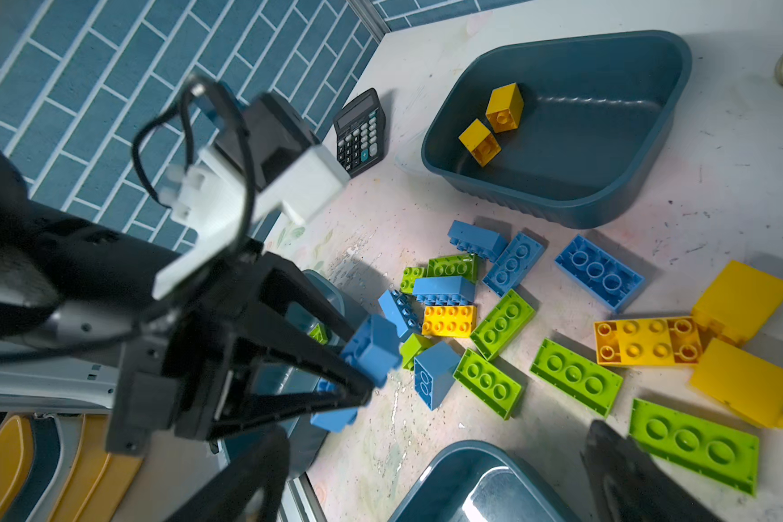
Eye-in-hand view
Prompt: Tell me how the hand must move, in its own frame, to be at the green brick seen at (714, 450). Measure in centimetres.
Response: 18.0 cm right / 9.4 cm down / 5.7 cm forward

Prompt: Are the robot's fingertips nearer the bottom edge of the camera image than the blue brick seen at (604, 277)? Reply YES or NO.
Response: YES

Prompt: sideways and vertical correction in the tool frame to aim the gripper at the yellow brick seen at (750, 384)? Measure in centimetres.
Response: 18.8 cm right / 4.9 cm down

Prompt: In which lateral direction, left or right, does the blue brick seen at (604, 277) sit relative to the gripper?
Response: right

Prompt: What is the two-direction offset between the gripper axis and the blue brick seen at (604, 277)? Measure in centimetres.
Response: 14.8 cm right / 3.5 cm down

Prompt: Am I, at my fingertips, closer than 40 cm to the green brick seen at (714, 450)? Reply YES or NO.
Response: YES

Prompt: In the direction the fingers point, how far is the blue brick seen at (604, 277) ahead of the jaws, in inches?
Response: 6.3 in

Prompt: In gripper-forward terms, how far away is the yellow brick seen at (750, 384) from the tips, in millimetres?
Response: 64 mm

